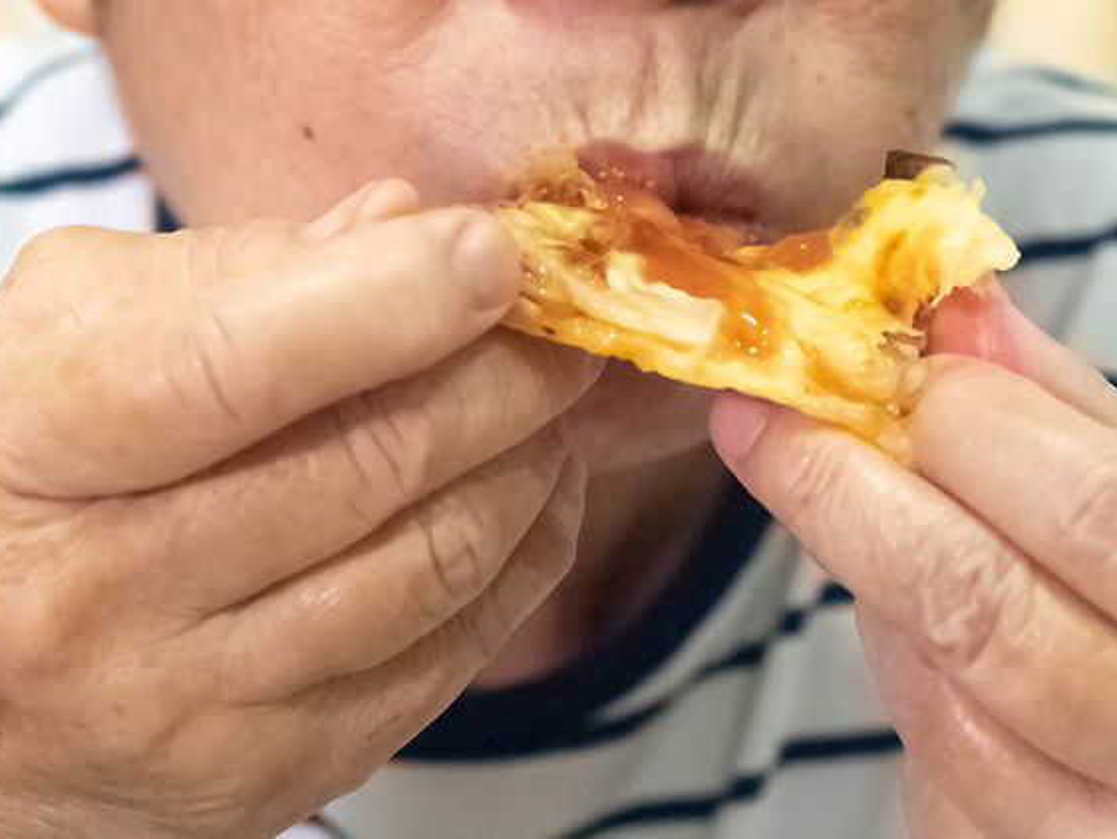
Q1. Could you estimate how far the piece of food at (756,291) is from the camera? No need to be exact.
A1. 13 in

